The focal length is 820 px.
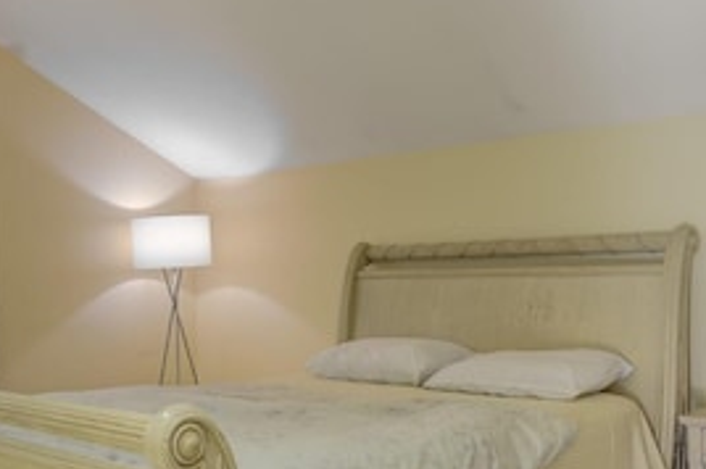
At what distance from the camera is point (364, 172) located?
4.21m

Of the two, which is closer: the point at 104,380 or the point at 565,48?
the point at 565,48

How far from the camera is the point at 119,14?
3.59 meters

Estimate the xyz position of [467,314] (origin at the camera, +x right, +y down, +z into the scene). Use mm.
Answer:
(491, 360, 3622)

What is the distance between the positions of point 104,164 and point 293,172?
3.46ft

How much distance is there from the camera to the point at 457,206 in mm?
3877

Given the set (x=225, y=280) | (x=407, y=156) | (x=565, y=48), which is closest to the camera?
(x=565, y=48)

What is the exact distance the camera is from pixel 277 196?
15.0 ft

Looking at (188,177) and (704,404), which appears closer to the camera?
(704,404)

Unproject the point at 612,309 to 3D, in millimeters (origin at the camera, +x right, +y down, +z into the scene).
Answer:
(991, 299, 3249)

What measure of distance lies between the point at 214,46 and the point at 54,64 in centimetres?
105

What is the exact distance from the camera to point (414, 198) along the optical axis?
4.02 m

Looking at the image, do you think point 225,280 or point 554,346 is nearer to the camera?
point 554,346

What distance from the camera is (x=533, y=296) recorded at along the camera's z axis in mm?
3466

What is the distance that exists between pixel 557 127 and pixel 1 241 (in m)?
2.69

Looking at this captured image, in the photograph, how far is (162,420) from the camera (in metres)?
1.23

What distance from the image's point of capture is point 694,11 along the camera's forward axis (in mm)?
2794

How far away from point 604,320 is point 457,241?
32.3 inches

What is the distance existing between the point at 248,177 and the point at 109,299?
1.05 metres

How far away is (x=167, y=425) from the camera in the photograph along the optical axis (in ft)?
4.01

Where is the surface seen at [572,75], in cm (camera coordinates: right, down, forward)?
(82, -59, 324)

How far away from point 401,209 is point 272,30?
111 centimetres

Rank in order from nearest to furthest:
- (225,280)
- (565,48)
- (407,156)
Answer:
(565,48) < (407,156) < (225,280)
